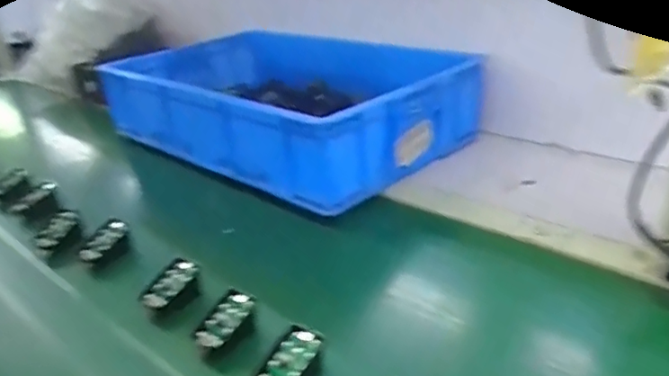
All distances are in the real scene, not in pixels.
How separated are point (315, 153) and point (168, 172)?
1.307ft

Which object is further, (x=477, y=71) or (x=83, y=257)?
(x=477, y=71)

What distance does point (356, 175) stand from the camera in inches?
31.75

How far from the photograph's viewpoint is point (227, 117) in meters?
0.88

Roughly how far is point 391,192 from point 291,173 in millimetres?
151

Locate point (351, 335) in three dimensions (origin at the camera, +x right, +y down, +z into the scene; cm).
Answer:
(2.7, 24.1, 93.6)

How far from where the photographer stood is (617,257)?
0.68 m

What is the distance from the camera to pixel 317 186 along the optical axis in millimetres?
810

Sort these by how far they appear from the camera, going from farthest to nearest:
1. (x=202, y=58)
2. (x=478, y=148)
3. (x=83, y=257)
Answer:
(x=202, y=58)
(x=478, y=148)
(x=83, y=257)

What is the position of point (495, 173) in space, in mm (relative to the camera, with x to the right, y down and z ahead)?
(244, -23, 874)

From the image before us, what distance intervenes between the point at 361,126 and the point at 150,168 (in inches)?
20.55

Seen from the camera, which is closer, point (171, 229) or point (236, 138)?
point (236, 138)

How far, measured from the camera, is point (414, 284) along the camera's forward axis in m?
0.95

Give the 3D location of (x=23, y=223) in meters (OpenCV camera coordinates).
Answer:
(-0.535, 0.061, 0.989)

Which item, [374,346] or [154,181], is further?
[154,181]

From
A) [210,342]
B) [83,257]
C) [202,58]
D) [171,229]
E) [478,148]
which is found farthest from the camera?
[202,58]

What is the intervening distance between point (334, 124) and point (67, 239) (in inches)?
15.93

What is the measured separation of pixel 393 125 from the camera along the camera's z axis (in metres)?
0.86

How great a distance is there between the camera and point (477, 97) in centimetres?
98.6

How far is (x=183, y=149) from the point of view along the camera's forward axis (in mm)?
1068

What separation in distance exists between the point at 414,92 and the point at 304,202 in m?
0.28

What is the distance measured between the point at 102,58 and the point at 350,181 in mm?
1170

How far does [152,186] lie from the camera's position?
112.4 centimetres
